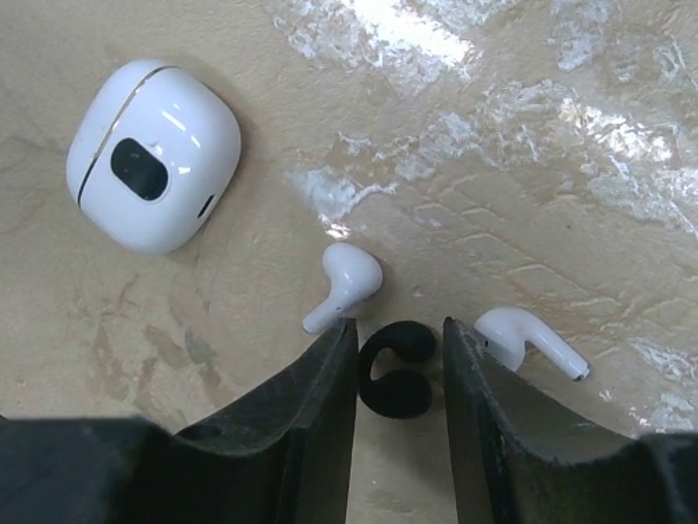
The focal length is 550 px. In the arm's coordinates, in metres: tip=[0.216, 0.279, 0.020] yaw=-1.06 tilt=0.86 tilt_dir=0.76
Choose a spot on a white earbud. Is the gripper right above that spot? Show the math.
White earbud: at (353, 271)
Where the gripper would land: (407, 327)
Gap right in the image ≈ -0.014 m
Gap up in the image ≈ 0.016 m
Image right, in the arm's axes = (cos(yaw), sin(yaw)) = (cos(-1.06), sin(-1.06)) = (0.489, -0.872)
Image up, in the arm's axes = (-sin(yaw), cos(yaw)) = (0.872, 0.489)
Move = gap right × image right + gap up × image up = -0.014 × (0.489, -0.872) + 0.016 × (0.872, 0.489) = (0.007, 0.020) m
Goal = tip + move = (0.216, 0.279) + (0.007, 0.020) = (0.223, 0.299) m
Distance to move = √(0.007² + 0.020²) = 0.021 m
Lined up (within 0.02 m)? 0.021 ≥ 0.02, so no
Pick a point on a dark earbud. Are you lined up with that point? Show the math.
Dark earbud: at (399, 395)
Where the gripper would land: (407, 327)
Gap right in the image ≈ -0.002 m
Gap up in the image ≈ -0.020 m
Image right, in the arm's axes = (cos(yaw), sin(yaw)) = (cos(-1.06), sin(-1.06)) = (0.489, -0.872)
Image up, in the arm's axes = (-sin(yaw), cos(yaw)) = (0.872, 0.489)
Move = gap right × image right + gap up × image up = -0.002 × (0.489, -0.872) + (-0.020) × (0.872, 0.489) = (-0.018, -0.008) m
Goal = tip + move = (0.216, 0.279) + (-0.018, -0.008) = (0.198, 0.271) m
Distance to move = √((-0.018)² + (-0.008)²) = 0.01970 m
Lined up (within 0.02 m)? 0.01970 < 0.02, so yes
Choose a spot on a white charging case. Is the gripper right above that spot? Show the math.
White charging case: at (155, 149)
Where the gripper would land: (407, 327)
Gap right in the image ≈ -0.065 m
Gap up in the image ≈ 0.049 m
Image right, in the arm's axes = (cos(yaw), sin(yaw)) = (cos(-1.06), sin(-1.06)) = (0.489, -0.872)
Image up, in the arm's axes = (-sin(yaw), cos(yaw)) = (0.872, 0.489)
Move = gap right × image right + gap up × image up = -0.065 × (0.489, -0.872) + 0.049 × (0.872, 0.489) = (0.011, 0.081) m
Goal = tip + move = (0.216, 0.279) + (0.011, 0.081) = (0.227, 0.360) m
Distance to move = √(0.011² + 0.081²) = 0.082 m
Lined up (within 0.02 m)? 0.082 ≥ 0.02, so no
